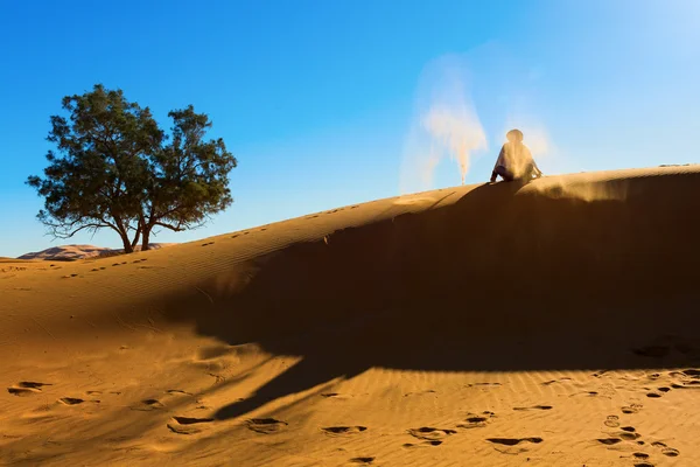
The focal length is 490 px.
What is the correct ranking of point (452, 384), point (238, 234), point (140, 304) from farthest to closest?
point (238, 234) > point (140, 304) > point (452, 384)

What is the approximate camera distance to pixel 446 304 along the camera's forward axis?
778 centimetres

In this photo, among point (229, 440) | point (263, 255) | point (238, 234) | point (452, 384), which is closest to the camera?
point (229, 440)

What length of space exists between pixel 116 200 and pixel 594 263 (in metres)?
20.3

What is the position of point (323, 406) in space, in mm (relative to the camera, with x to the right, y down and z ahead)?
(-256, 1692, 4832)

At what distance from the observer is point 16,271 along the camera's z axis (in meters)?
11.1

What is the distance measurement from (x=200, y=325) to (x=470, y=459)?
506cm

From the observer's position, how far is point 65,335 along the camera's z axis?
270 inches

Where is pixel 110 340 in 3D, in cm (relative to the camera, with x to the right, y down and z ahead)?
(-334, 149, 688)

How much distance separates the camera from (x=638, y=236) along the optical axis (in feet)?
27.9

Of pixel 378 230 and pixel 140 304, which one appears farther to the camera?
pixel 378 230

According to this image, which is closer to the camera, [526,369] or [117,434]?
[117,434]

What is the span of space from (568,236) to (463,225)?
180 cm

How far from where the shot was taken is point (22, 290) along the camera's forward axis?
8.30 meters

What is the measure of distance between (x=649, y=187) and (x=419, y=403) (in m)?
6.92

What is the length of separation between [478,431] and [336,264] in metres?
5.07

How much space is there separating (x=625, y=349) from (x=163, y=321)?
6364 mm

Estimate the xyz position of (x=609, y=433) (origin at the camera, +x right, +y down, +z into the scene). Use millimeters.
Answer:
(1961, 1511, 3736)

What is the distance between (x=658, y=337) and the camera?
20.7ft

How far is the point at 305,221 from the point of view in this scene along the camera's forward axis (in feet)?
37.7

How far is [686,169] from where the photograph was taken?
9.49 meters

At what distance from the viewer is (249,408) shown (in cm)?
486

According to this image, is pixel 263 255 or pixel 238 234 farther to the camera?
pixel 238 234
